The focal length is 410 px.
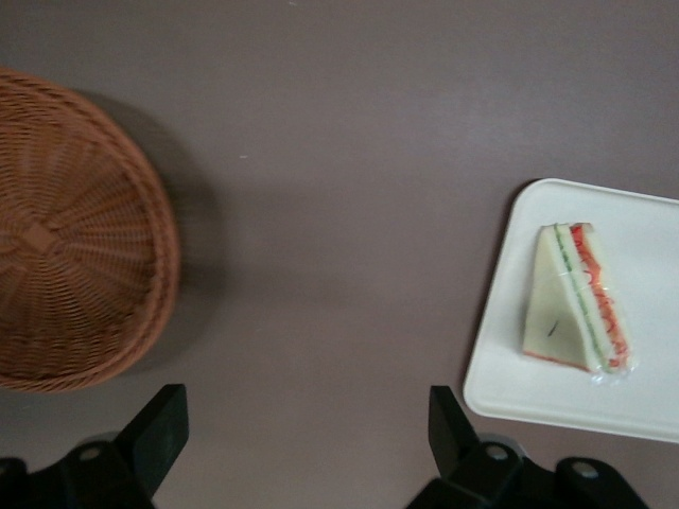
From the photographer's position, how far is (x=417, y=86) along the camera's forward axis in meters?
0.378

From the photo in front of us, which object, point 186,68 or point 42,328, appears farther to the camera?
point 42,328

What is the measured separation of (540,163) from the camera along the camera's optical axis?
1.299 feet

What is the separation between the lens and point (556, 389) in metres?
0.456

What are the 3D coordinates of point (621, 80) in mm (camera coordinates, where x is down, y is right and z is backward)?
(-166, 257, -377)

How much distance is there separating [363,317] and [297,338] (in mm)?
75

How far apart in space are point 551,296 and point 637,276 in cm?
9.8

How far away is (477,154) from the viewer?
394mm

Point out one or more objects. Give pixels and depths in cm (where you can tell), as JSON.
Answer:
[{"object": "clear-wrapped wedge", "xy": [578, 299]}, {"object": "tray", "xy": [509, 382], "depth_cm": 45.3}]

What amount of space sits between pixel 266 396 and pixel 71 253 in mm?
249

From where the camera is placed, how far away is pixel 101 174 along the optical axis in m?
0.383

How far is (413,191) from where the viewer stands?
0.403 m

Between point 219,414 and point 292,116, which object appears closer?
point 292,116

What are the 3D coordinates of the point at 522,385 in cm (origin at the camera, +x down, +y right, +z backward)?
(13.9, 20.0, -45.4)

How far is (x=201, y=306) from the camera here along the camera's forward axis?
43.3 cm

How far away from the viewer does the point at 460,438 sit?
0.114 metres

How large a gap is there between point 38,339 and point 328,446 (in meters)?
0.330

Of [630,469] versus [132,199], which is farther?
[630,469]
